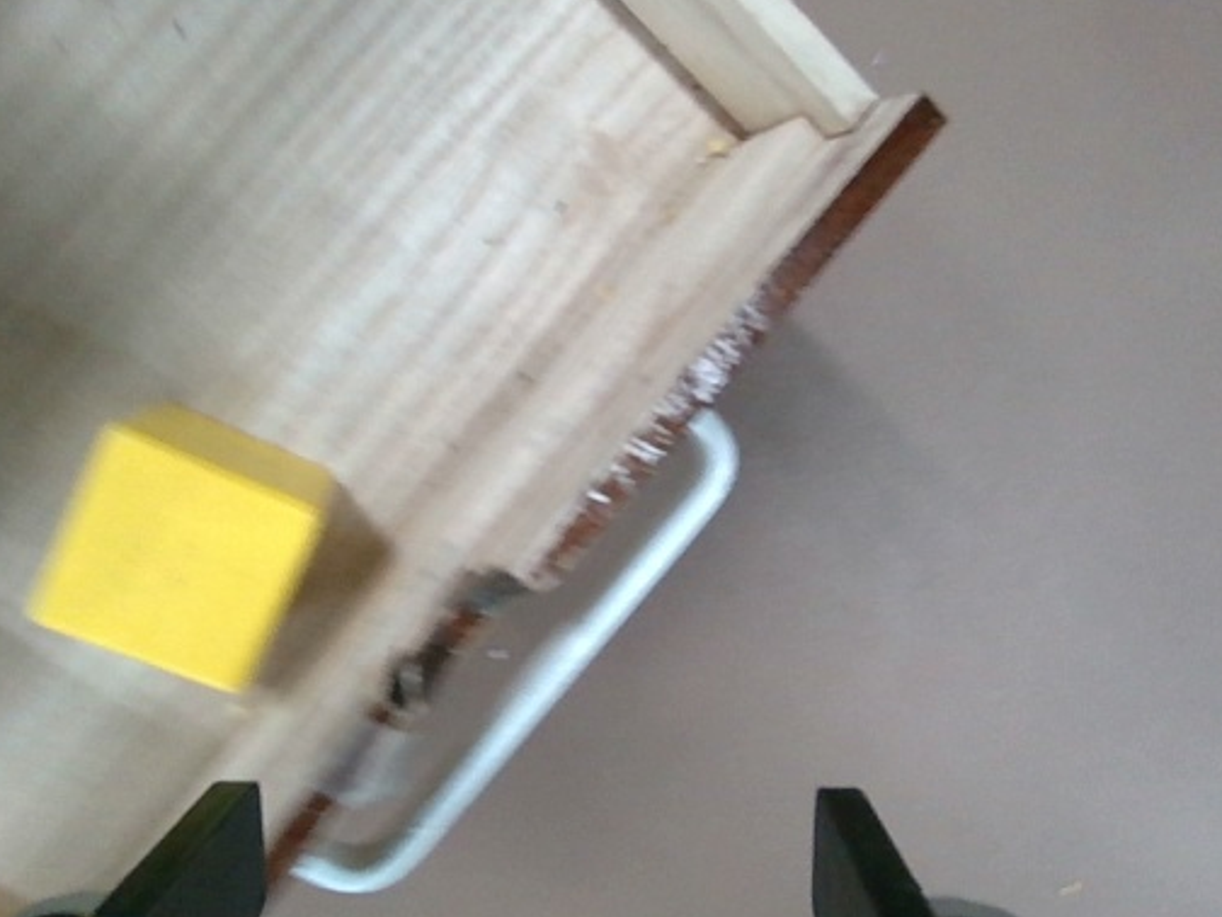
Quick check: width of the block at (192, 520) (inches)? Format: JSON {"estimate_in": 2.0}
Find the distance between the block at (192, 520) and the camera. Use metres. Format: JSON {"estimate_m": 0.208}
